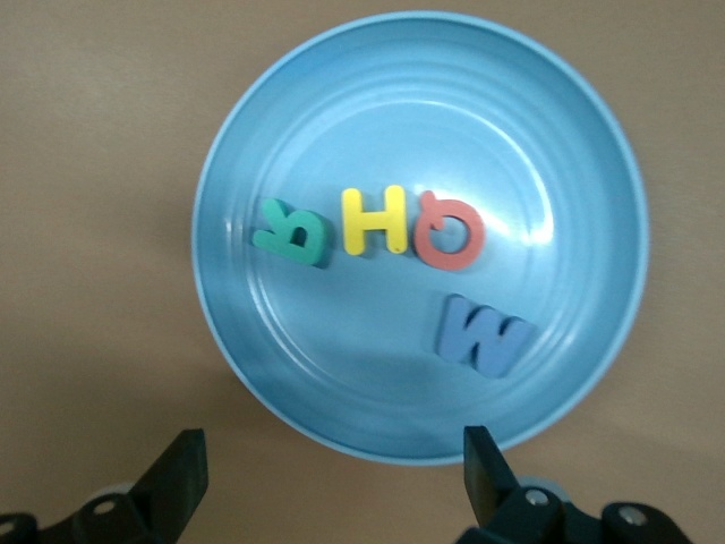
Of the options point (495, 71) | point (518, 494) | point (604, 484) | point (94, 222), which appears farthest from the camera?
point (94, 222)

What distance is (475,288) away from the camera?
8.16 inches

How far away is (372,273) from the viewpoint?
215mm

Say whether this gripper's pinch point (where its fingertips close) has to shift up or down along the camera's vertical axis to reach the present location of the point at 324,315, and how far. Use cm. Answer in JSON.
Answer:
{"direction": "up", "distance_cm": 3.9}

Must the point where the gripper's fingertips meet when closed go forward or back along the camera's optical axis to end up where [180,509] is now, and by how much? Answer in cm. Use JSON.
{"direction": "back", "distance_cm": 3.7}

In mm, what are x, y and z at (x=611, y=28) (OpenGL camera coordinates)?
(108, 108, -191)

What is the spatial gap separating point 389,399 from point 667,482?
138mm

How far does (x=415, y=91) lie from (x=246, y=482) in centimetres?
22.3

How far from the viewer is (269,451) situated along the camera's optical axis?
23.9 centimetres

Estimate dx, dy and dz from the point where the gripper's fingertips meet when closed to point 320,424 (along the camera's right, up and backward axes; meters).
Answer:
(-0.011, -0.013, -0.046)

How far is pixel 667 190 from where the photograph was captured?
19.4cm

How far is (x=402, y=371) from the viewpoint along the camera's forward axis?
0.216 metres

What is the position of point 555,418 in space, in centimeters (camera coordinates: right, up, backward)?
(8.2, -6.2, -18.6)

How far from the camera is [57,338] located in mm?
252

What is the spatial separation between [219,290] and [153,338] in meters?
0.062

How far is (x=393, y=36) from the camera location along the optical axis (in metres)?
0.187

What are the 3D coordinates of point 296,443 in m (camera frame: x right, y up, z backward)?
(-0.037, -0.092, -0.236)

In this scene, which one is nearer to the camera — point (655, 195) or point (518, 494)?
point (518, 494)

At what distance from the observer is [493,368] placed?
205mm

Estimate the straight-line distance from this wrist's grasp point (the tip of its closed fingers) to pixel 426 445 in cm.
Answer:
5.9

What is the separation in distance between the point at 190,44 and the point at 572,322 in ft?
0.752

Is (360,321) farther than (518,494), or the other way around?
(360,321)

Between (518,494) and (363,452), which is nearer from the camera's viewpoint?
(518,494)

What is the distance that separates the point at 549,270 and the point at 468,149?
0.067 meters

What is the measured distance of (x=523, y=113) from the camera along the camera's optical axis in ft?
0.631

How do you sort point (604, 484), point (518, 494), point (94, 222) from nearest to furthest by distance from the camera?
point (518, 494), point (604, 484), point (94, 222)

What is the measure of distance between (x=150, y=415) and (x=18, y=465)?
98 millimetres
